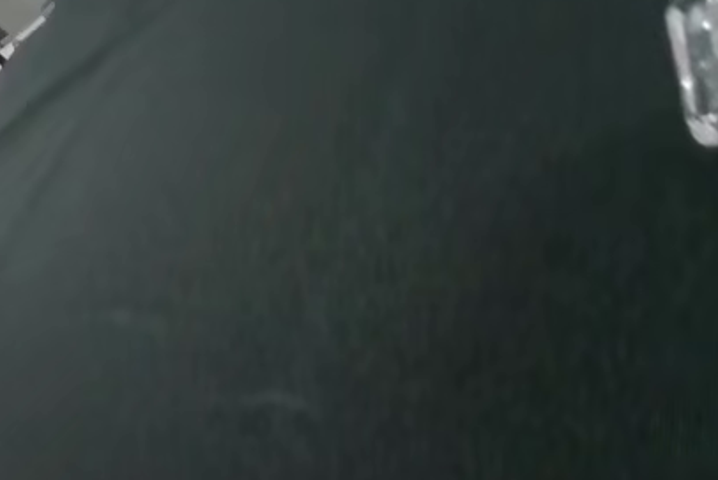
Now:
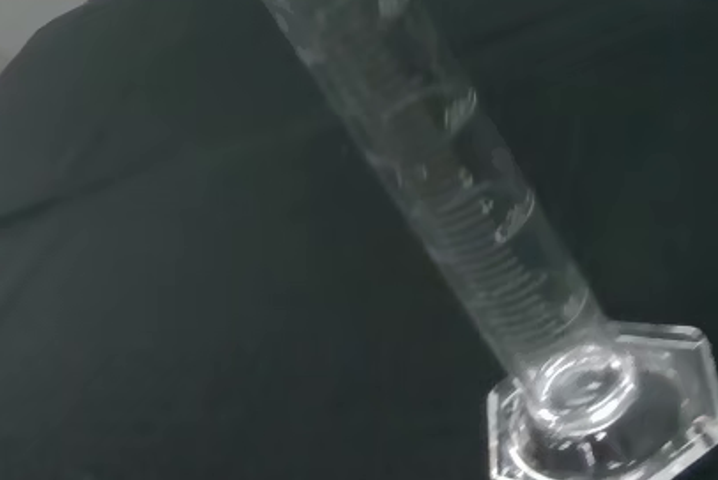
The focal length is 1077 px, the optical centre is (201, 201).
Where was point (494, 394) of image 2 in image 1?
[676, 14]
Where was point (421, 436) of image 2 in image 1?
[565, 116]
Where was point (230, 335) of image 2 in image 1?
[294, 98]
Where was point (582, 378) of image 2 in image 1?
out of view
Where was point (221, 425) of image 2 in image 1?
[284, 201]
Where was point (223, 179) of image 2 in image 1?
out of view
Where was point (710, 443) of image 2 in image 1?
out of view
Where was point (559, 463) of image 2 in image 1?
out of view
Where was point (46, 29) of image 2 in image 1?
out of view
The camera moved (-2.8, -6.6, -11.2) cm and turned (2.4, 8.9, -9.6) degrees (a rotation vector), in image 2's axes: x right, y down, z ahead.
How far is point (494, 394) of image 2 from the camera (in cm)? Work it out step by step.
In image 1: (676, 14)
Lens distortion: small
With the camera's turn undone = (676, 14) rotated by (-2.4, -8.9, 9.6) degrees = (505, 132)
Parallax in y = 132 − 394 = -262 px
Pixels from centre = 132 − 201 = -69 px
Depth = (focal length × move down − pixels from centre × move ahead) ÷ parallax = (1077 × (-6.6) − (-69) × (-11.2)) ÷ (-262) = (-7108.2 − 772.8) ÷ (-262) = -7881 ÷ (-262) = 30.1 cm
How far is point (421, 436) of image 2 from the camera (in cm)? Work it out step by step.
In image 1: (565, 116)
Lens distortion: small
With the camera's turn undone = (565, 116) rotated by (-2.4, -8.9, 9.6) degrees = (392, 209)
Parallax in y = 209 − 436 = -227 px
Pixels from centre = 209 − 201 = 8 px
Depth = (focal length × move down − pixels from centre × move ahead) ÷ parallax = (1077 × (-6.6) − 8 × (-11.2)) ÷ (-227) = (-7108.2 − (-89.6)) ÷ (-227) = -7018.6 ÷ (-227) = 30.9 cm
